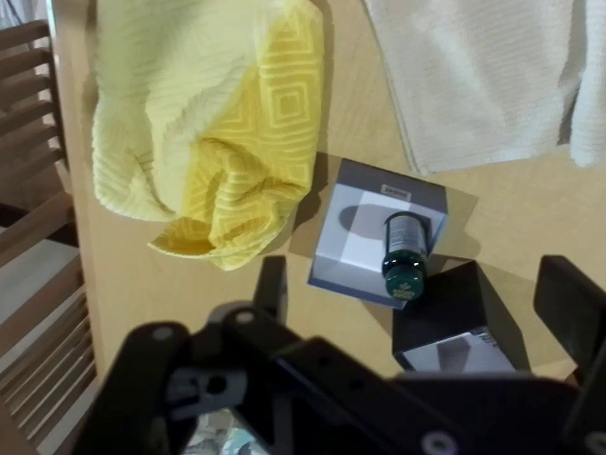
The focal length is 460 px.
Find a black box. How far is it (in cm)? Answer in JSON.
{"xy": [454, 316], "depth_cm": 53.6}
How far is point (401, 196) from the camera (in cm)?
49.0
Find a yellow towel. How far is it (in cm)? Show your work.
Position in the image: (211, 129)
Edge pixels: (92, 131), (319, 136)
Size in the image = sqrt((319 - 92)**2 + (136 - 131)**2) = 227 px
Actual size ~ 23.6 cm
Distance from the camera = focal length * actual size / size in the image = 460 * 23.6 / 227 = 47.8 cm
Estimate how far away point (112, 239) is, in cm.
66.2
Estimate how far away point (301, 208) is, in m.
0.57
